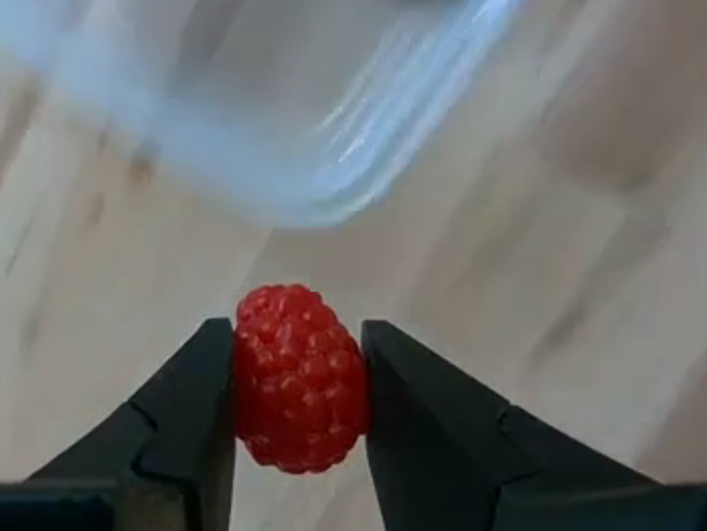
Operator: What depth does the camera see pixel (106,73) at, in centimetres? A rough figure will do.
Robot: 20 centimetres.
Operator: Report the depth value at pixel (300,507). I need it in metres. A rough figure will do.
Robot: 0.22 metres.
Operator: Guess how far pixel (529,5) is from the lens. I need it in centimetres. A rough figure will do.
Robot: 20 centimetres.
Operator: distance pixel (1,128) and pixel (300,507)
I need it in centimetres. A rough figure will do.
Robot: 16 centimetres.
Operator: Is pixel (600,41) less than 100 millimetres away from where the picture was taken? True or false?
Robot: False.
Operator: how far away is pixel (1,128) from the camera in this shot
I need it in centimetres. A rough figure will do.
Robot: 20 centimetres.
